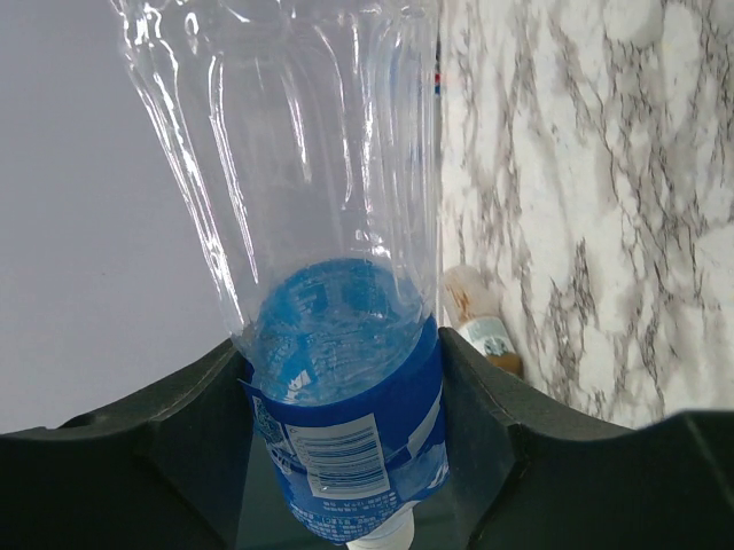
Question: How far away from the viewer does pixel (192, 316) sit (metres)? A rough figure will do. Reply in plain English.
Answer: The estimated depth of pixel (192, 316) from the camera is 0.66 metres.

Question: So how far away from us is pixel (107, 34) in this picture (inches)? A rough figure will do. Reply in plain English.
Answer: From the lens, pixel (107, 34) is about 23 inches away.

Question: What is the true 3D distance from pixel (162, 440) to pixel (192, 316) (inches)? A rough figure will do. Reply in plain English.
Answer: Pixel (162, 440) and pixel (192, 316) are 25 inches apart.

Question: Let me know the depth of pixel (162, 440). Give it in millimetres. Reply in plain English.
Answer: In camera coordinates, pixel (162, 440) has a depth of 73 millimetres.

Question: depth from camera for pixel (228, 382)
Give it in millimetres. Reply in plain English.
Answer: Pixel (228, 382) is at a depth of 106 millimetres.

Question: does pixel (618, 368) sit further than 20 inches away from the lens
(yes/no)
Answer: No

